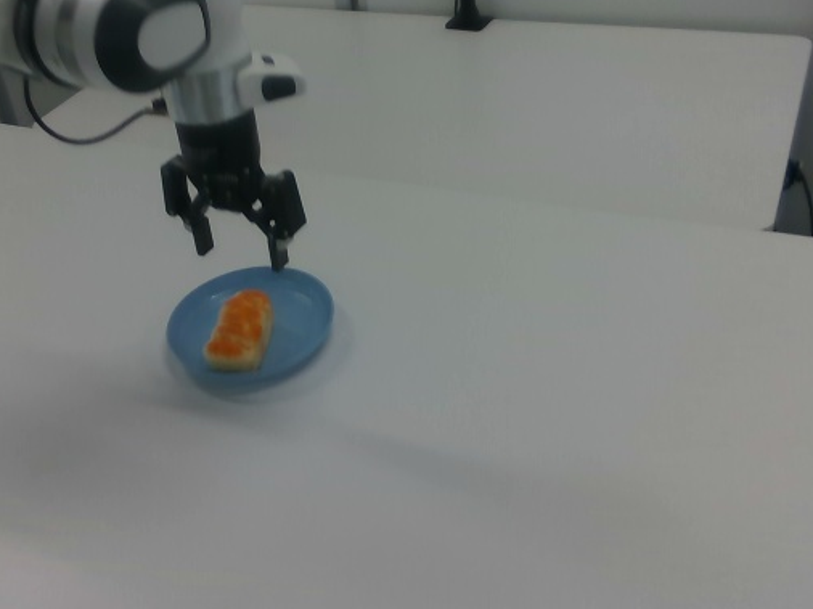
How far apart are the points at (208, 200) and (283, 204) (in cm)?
9.0
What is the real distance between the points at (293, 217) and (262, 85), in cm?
13.4
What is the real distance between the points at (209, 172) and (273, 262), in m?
0.115
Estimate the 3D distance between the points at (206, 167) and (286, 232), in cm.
9.7
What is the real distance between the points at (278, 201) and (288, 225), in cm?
2.6
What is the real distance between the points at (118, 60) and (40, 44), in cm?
7.8
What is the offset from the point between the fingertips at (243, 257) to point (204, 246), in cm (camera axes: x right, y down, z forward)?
-4.1, -1.1, 1.4
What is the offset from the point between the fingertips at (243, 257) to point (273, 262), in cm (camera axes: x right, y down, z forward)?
3.3, 0.3, -3.5
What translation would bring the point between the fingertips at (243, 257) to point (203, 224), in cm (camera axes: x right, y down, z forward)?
-4.1, -3.4, 0.6
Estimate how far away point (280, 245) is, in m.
0.941
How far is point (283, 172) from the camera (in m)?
0.911
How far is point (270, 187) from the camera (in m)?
0.900
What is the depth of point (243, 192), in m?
0.924
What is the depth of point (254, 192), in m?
0.919
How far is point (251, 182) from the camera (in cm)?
91.4
